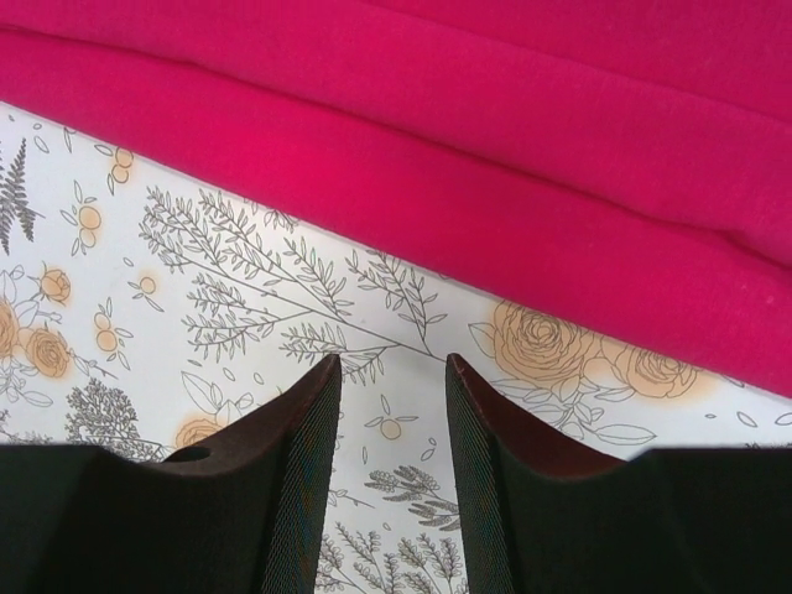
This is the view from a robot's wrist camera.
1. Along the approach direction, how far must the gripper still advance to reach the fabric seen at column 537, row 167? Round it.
Approximately 0.06 metres.
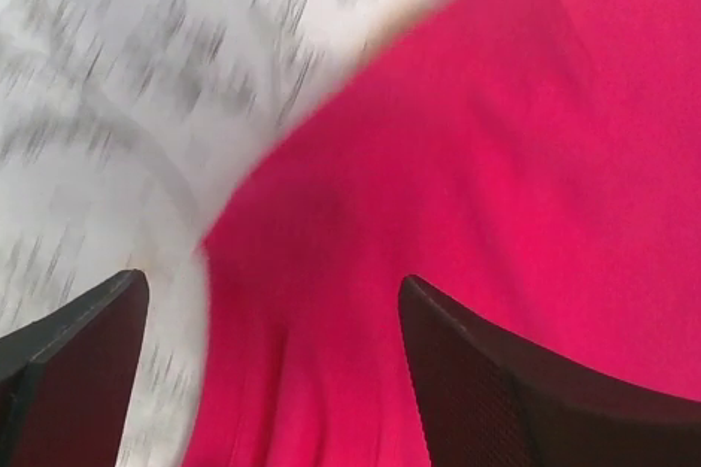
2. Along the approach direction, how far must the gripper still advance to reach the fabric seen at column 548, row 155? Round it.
Approximately 0.04 metres.
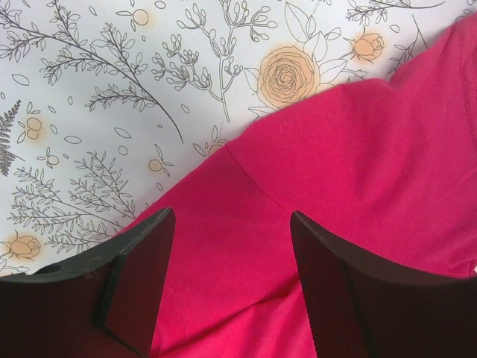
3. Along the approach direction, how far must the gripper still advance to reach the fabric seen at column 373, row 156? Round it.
Approximately 0.06 metres.
